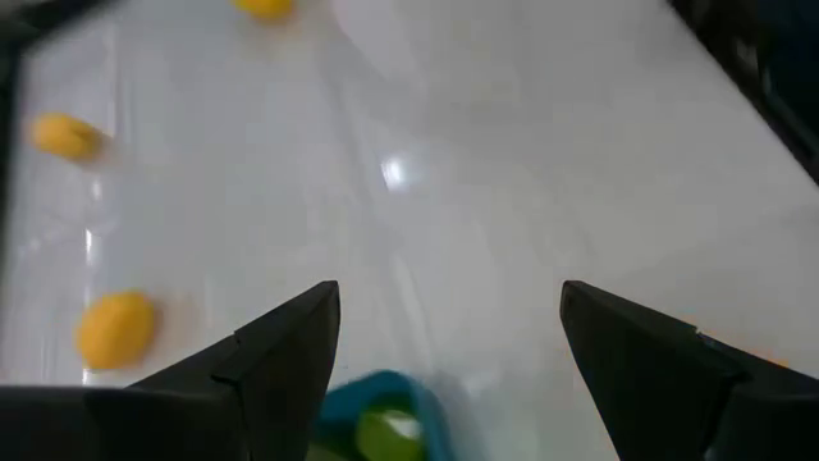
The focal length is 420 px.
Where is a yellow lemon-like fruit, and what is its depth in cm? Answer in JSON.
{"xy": [115, 331], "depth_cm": 34.6}
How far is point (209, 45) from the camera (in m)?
0.471
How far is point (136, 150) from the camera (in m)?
0.452
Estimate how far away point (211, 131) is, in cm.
42.5
